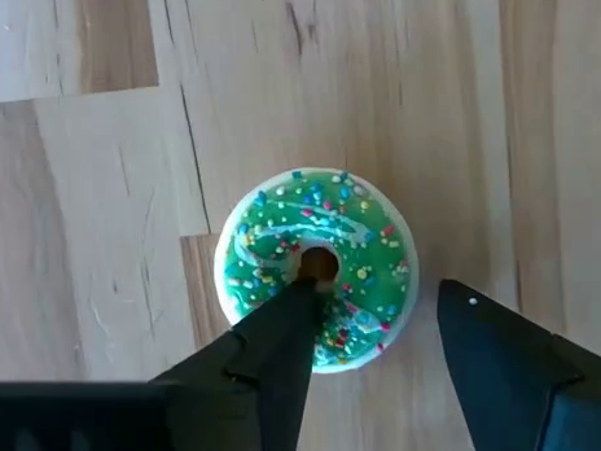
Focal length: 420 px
(1) Distance of point [42, 377] from camera < 7.5 centimeters?
Solution: No.
(2) Estimate the camera's range to point [97, 154]. Use a full sentence.
Solution: The camera is separated from point [97, 154] by 11.4 centimeters.
(3) Find the distance between the green donut seen at [315, 268] and the camera. Use a full sentence.
Solution: Looking through the camera, the green donut seen at [315, 268] is about 9.4 centimeters away.
(4) Please report the distance between the lens and point [99, 16]. Use a full sentence.
Solution: Seen from the camera, point [99, 16] lies at a depth of 11.0 centimeters.
(5) need distance point [42, 377] to the green donut seen at [315, 268]
Use a full sentence.
Solution: The Euclidean distance from point [42, 377] to the green donut seen at [315, 268] measures 8.7 centimeters.
(6) In terms of depth, which comes first from the camera: point [3, 366] or point [521, 171]? Use a full sentence.
Solution: Looking at point [3, 366] and point [521, 171], what sits nearer the lens is point [521, 171].
(7) Give the depth of point [126, 324] relative to the camera. Use a full sentence.
Solution: Point [126, 324] appears at a camera distance of 11.8 centimeters.
